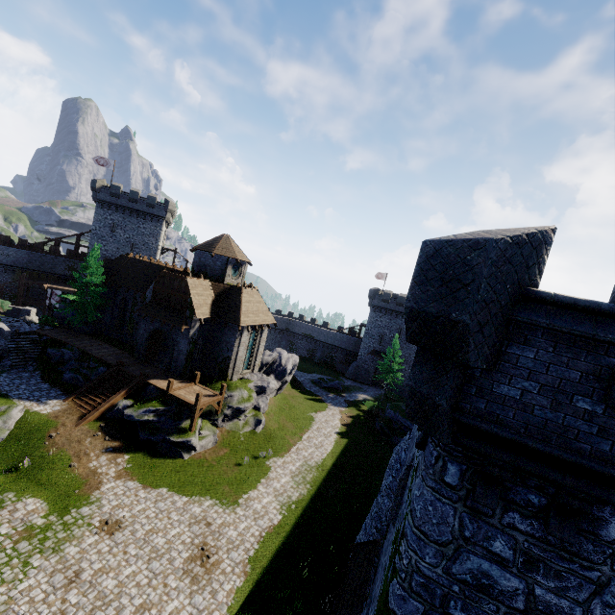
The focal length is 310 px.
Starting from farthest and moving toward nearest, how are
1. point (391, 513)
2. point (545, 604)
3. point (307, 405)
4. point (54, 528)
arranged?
point (307, 405)
point (54, 528)
point (391, 513)
point (545, 604)

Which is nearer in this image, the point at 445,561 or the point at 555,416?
the point at 555,416

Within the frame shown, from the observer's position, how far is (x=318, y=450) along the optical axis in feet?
96.8

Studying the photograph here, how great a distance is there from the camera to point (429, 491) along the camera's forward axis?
5.43m

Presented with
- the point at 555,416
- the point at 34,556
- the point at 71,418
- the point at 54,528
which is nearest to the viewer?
the point at 555,416

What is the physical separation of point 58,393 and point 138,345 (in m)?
7.10

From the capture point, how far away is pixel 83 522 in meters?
16.5

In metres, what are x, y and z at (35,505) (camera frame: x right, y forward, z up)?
(-14.80, 16.70, -10.78)

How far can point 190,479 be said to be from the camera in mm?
21531

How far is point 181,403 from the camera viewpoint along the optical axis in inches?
1004

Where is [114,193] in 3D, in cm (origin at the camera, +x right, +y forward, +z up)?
(-2982, 4759, 1762)

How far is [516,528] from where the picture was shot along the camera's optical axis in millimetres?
4855

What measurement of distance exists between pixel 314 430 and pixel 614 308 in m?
32.1

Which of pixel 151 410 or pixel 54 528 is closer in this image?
pixel 54 528

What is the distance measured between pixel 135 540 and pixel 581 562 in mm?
19501

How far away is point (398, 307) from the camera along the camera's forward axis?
54.3m

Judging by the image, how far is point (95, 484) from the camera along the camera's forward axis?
62.5ft

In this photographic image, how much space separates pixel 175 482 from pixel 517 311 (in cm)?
2351

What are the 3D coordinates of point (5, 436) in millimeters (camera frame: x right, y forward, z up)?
(-19042, 19375, -8144)

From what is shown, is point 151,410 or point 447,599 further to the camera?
point 151,410

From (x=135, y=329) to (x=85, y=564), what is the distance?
2367cm

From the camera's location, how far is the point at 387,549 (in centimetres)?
879

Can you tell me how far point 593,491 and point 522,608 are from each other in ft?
7.77
